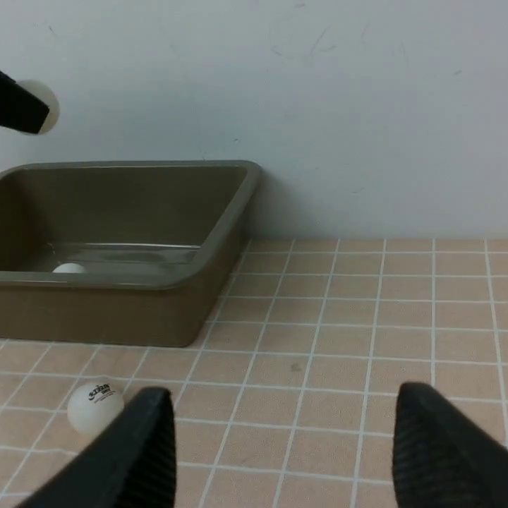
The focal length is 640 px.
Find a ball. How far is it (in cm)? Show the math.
Position in the image: (95, 406)
Endpoints: (72, 426), (112, 386)
Apparent span = √((112 − 72)² + (426 − 386)²) = 57 px
Real span ≈ 3.9 cm
Distance = focal length × real span / apparent span = 640 × 3.9 / 57 = 43.8 cm
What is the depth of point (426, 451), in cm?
9.9
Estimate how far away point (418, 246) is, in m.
0.649
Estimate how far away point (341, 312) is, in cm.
57.2
